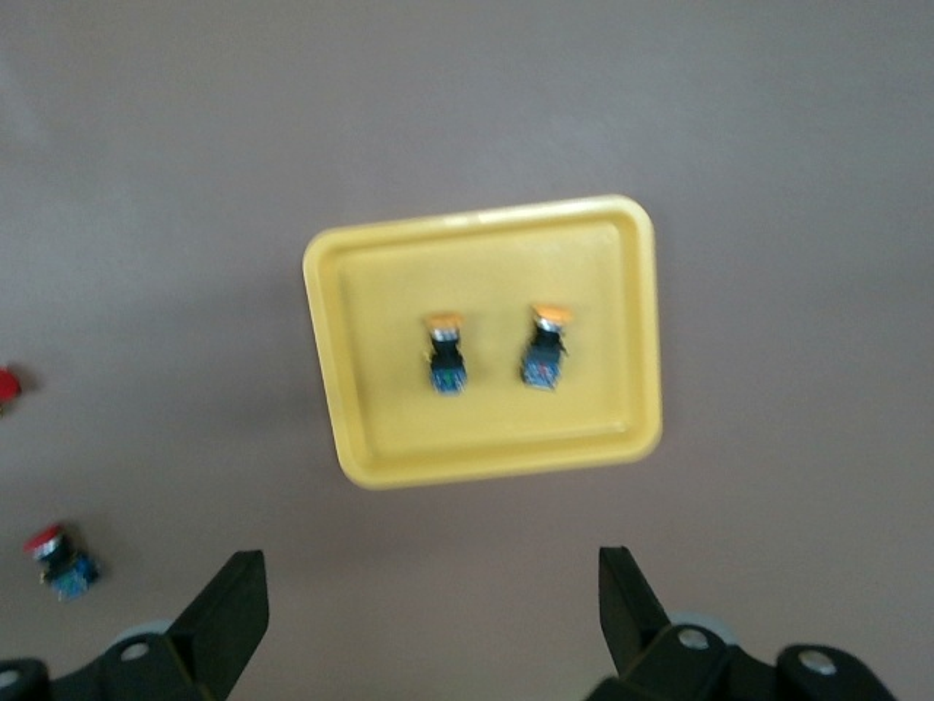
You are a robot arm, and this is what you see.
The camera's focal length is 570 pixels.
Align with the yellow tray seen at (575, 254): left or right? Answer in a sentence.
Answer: To center on the yellow tray seen at (575, 254), the arm must translate right.
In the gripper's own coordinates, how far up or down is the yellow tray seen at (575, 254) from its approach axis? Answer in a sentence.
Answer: The up/down offset of the yellow tray seen at (575, 254) from the tool axis, in the gripper's own frame, is 110 millimetres up.
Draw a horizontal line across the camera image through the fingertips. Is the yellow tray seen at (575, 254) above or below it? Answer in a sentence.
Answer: In the camera image, the yellow tray seen at (575, 254) is above the fingertips.
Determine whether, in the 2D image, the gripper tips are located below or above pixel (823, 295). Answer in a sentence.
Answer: The gripper tips appear below pixel (823, 295) in the 2D image.
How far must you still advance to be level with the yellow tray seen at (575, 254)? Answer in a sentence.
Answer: The remaining forward travel before the fingers are even with the yellow tray seen at (575, 254) is 412 millimetres.
